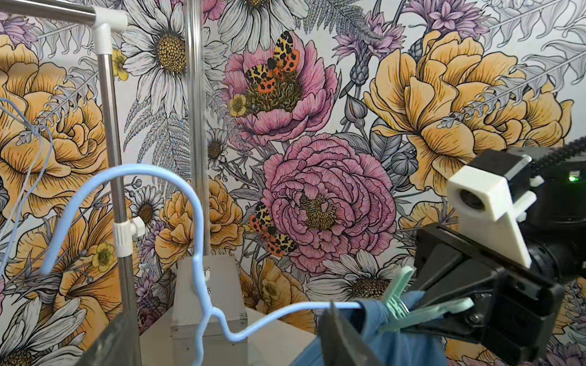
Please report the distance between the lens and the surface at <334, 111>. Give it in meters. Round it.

0.75 m.

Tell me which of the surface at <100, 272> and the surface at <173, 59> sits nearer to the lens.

The surface at <100, 272>.

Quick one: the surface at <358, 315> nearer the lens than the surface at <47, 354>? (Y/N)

Y.

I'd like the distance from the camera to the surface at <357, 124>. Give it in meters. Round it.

0.74 m.

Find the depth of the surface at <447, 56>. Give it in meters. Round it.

0.65 m.

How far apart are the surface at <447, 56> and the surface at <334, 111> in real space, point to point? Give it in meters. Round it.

0.23 m.

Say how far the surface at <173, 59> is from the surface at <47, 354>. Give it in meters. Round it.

0.70 m.

